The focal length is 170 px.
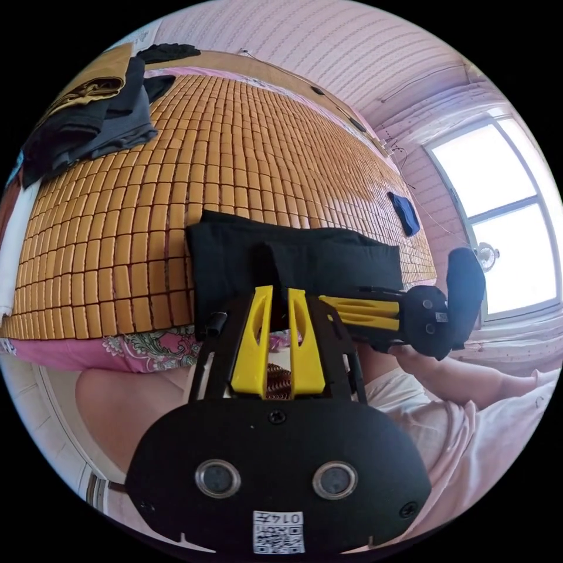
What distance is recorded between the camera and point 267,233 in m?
0.25

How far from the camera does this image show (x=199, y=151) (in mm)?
227

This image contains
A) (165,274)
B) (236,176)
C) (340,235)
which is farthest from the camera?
(340,235)

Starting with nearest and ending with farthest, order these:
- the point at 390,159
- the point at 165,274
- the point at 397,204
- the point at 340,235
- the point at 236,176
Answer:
the point at 165,274 → the point at 236,176 → the point at 340,235 → the point at 397,204 → the point at 390,159

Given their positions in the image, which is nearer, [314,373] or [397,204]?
[314,373]

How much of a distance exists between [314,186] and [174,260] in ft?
1.20

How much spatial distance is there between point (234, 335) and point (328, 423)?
5.9 cm

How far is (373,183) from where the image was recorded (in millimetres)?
611

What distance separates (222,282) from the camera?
0.21 m

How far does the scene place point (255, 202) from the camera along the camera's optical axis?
0.28 m

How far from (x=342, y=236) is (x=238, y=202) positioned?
23.7 cm

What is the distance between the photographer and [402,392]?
28.6 cm

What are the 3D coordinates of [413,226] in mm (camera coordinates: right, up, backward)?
(726, 342, -720)

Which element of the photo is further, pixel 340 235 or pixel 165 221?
pixel 340 235

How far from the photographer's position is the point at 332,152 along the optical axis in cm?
48.4

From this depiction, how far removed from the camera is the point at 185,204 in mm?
208

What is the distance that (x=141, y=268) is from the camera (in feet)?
0.55

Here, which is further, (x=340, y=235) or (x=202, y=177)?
(x=340, y=235)

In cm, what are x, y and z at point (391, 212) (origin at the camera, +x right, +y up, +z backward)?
(51.0, 35.6, -63.7)

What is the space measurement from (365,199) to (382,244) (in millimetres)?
191

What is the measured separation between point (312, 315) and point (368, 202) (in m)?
0.61

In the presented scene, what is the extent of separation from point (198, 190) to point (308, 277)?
9.36 inches

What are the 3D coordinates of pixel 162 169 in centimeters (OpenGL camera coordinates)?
(-20.5, 19.7, -18.9)
